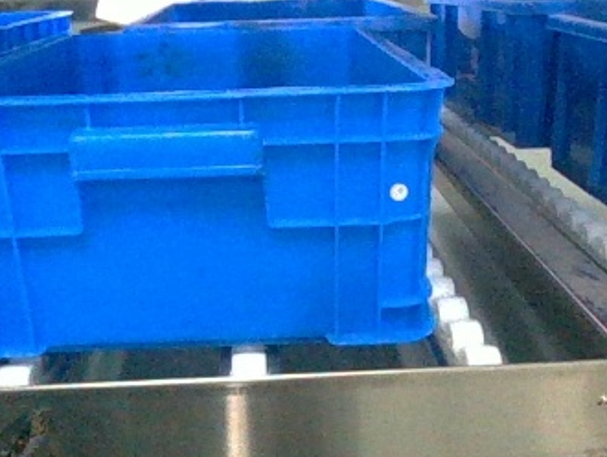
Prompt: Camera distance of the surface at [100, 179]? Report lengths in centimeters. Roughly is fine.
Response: Depth: 40 centimeters.

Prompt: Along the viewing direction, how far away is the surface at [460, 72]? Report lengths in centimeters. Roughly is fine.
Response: The depth is 112 centimeters.

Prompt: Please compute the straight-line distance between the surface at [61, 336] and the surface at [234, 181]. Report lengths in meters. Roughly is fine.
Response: I get 0.15 meters.

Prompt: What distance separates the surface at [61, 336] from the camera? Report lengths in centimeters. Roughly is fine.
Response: Somewhere near 46 centimeters.

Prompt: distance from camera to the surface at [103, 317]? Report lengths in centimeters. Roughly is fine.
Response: Depth: 46 centimeters.

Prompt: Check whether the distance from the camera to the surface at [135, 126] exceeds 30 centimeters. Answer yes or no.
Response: yes

